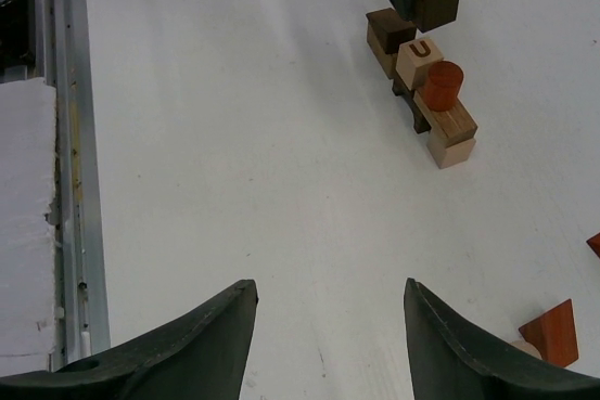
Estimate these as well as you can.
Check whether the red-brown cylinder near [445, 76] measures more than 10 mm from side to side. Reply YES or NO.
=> YES
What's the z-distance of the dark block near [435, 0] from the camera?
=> 296 mm
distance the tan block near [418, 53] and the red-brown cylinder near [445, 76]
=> 45 mm
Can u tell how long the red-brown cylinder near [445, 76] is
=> 40 mm
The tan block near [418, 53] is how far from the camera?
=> 371 mm
